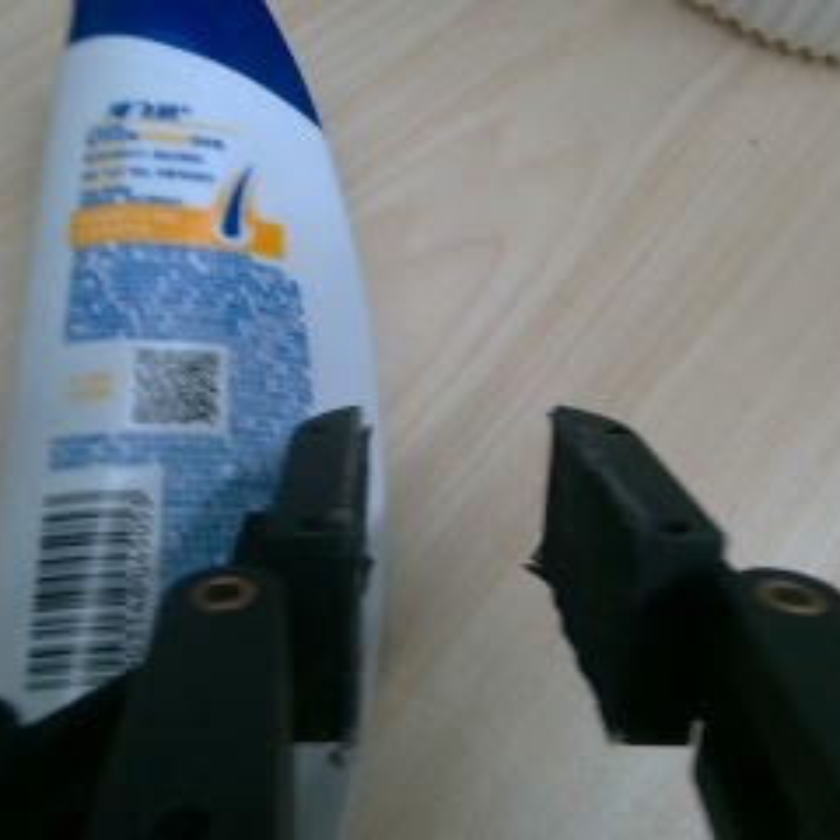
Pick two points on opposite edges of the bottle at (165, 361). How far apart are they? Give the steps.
Real size ~ 5.8 cm
Endpoints: (18, 342), (372, 389)
Size in the image = sqrt((372 - 18)**2 + (389 - 342)**2) = 357 px
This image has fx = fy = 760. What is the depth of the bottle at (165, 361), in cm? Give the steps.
Depth = focal length * real size / size in the image = 760 * 5.8 / 357 = 12.3 cm
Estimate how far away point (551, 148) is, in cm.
19.1
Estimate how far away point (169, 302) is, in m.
0.120
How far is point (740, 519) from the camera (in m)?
0.155
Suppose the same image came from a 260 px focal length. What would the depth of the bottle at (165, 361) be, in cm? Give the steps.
Depth = focal length * real size / size in the image = 260 * 5.8 / 357 = 4.2 cm
